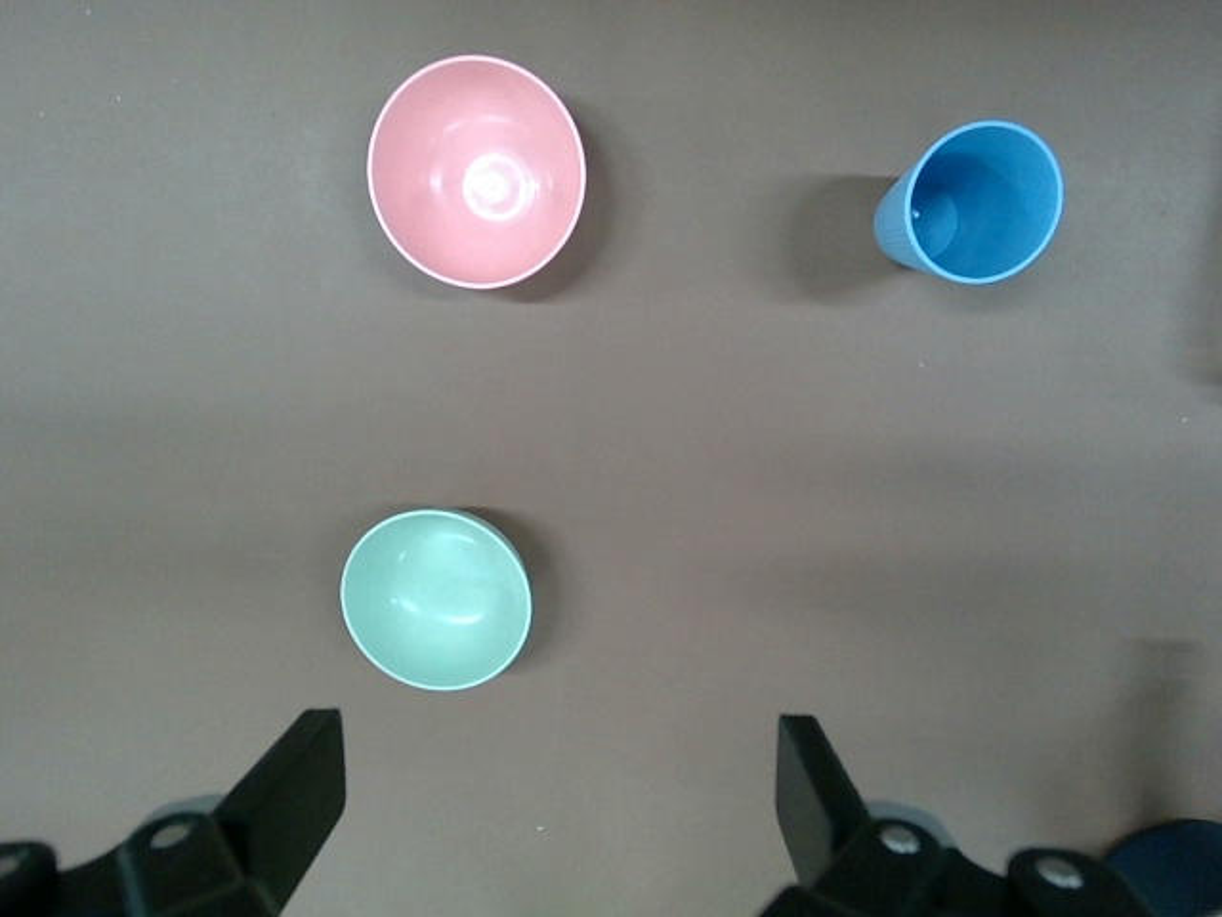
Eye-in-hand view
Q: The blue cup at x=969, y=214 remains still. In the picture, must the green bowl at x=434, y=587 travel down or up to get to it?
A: Up
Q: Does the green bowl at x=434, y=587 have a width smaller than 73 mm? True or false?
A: False
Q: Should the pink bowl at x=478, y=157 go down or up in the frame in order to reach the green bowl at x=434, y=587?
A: Down
